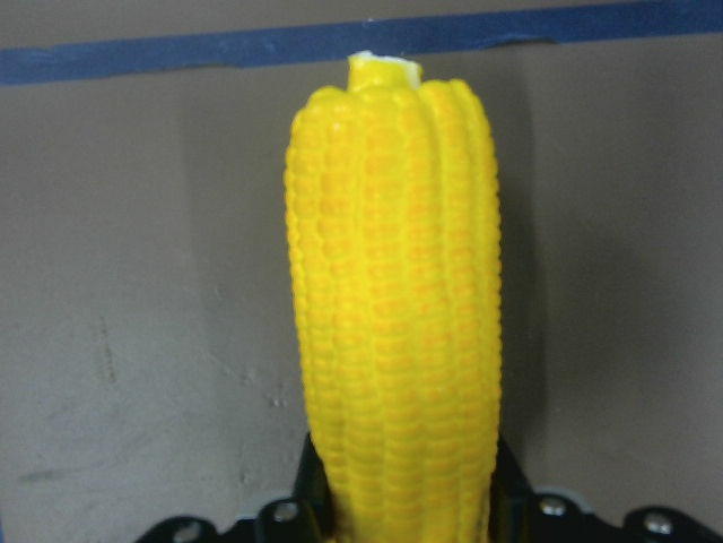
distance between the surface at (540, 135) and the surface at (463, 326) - 6.9 centimeters.
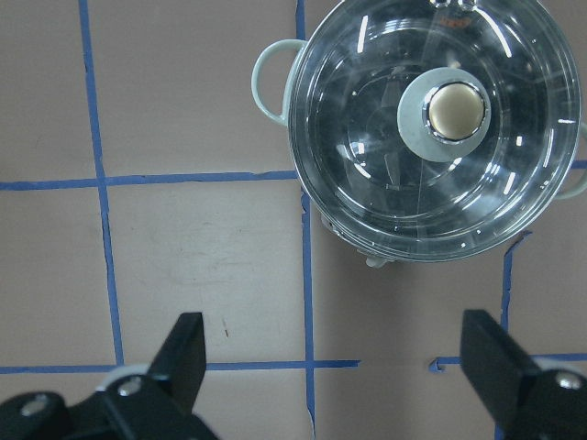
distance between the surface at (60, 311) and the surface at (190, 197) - 22.0 centimeters.
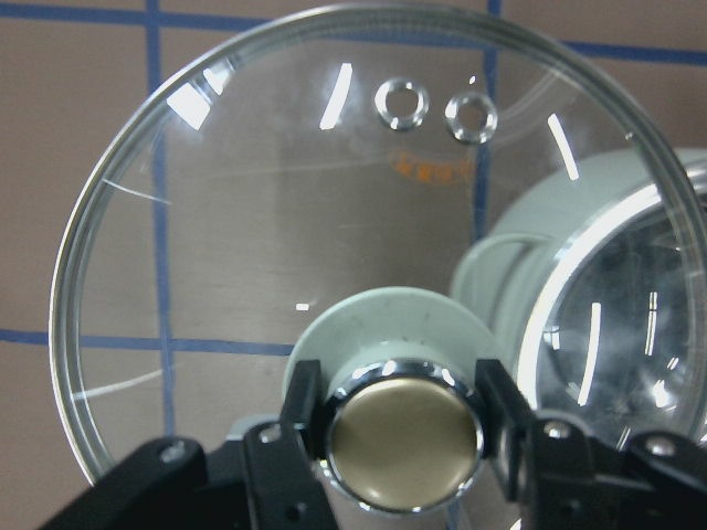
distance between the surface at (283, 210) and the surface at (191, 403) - 17.5 centimeters.
